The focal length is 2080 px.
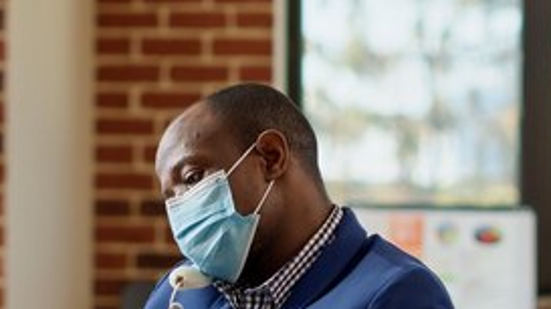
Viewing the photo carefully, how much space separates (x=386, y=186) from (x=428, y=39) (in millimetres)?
463

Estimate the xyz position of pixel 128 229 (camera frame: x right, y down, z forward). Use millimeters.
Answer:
(-432, 219, 6095)

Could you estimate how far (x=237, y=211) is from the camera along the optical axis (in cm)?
272

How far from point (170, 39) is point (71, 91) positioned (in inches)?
16.6

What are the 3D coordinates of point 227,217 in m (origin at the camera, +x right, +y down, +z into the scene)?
(-0.06, 0.08, 2.70)

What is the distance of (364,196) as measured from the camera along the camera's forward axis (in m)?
6.31

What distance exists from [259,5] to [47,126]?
2.85ft

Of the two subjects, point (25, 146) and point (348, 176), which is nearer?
point (25, 146)

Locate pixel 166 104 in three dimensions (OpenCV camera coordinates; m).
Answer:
(-0.32, -0.15, 6.11)

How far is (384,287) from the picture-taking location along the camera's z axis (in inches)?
101

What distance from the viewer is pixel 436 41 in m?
6.31

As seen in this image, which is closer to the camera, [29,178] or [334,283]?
[334,283]

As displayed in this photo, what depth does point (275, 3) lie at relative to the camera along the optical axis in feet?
20.2

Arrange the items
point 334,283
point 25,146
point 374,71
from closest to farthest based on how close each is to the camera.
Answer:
point 334,283 < point 25,146 < point 374,71

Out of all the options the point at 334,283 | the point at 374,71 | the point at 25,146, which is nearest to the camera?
the point at 334,283

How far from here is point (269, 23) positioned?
613cm

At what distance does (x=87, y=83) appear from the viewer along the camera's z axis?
6.07 metres

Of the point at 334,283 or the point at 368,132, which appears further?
the point at 368,132

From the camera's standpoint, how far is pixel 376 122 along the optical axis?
20.7 feet

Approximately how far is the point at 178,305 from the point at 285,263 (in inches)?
7.4

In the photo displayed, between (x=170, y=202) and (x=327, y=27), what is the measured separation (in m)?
3.60

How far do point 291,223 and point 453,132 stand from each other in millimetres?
3592

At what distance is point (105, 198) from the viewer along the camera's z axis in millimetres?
6095
